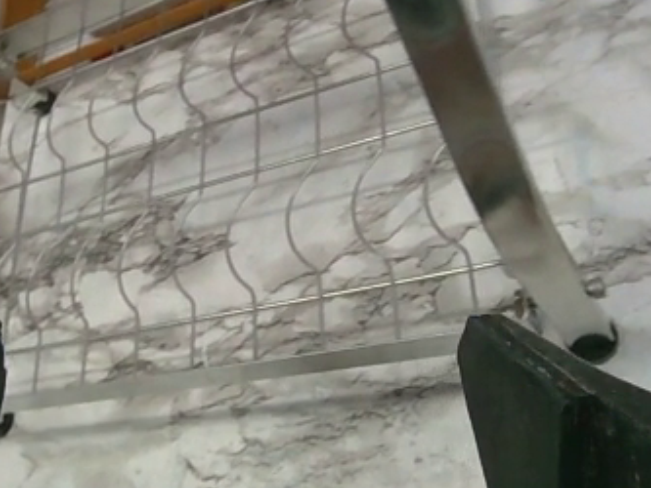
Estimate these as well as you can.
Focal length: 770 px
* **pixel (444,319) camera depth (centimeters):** 40.1
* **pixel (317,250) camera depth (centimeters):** 44.9
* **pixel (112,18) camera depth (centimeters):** 54.8
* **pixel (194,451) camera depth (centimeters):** 43.5
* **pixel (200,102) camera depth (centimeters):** 53.9
